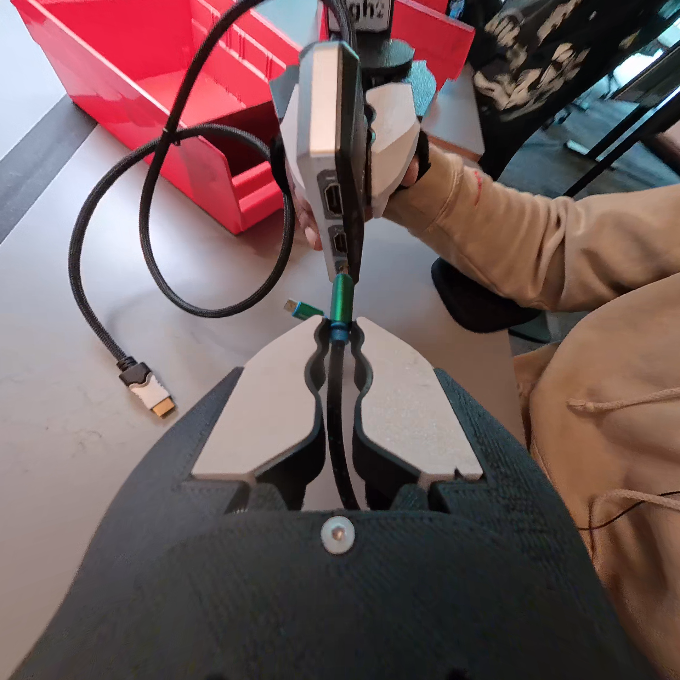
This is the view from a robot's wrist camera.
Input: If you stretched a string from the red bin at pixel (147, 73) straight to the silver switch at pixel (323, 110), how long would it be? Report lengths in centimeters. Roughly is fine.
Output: Approximately 49 centimeters.
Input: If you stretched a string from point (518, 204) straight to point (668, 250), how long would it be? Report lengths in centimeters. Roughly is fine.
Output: Approximately 14 centimeters.
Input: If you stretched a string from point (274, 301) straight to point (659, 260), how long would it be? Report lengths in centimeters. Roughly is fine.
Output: Approximately 39 centimeters.
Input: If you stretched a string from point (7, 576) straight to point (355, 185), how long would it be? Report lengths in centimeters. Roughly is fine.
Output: Approximately 31 centimeters.
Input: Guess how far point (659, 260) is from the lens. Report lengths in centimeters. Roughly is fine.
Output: Approximately 28 centimeters.
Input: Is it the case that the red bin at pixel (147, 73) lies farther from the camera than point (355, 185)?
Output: Yes.
